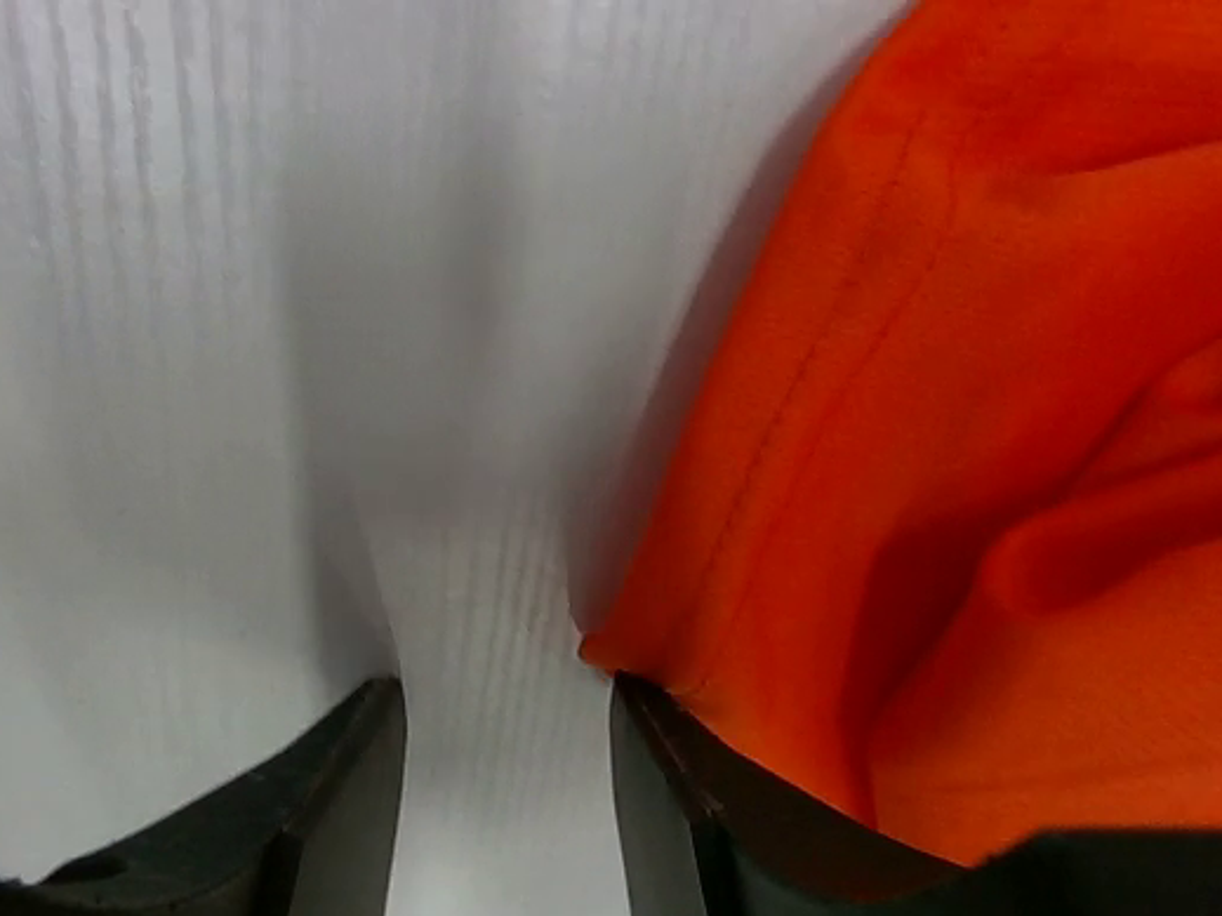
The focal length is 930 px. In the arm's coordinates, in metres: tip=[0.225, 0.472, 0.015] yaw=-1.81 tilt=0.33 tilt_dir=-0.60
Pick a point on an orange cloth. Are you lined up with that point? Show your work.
Orange cloth: at (947, 575)
Where the gripper would land: (500, 677)
Gap right in the picture ≈ 0.062 m
Gap up in the picture ≈ 0.025 m
Picture right, in the arm's axes = (cos(yaw), sin(yaw)) = (cos(-1.81), sin(-1.81)) = (-0.237, -0.972)
Picture up, in the arm's axes = (-sin(yaw), cos(yaw)) = (0.972, -0.237)
Move = gap right × picture right + gap up × picture up = 0.062 × (-0.237, -0.972) + 0.025 × (0.972, -0.237) = (0.010, -0.066) m
Goal = tip + move = (0.225, 0.472) + (0.010, -0.066) = (0.235, 0.406) m
Length of the move = √(0.010² + (-0.066)²) = 0.067 m
Lined up (within 0.02 m)? 0.067 ≥ 0.02, so no
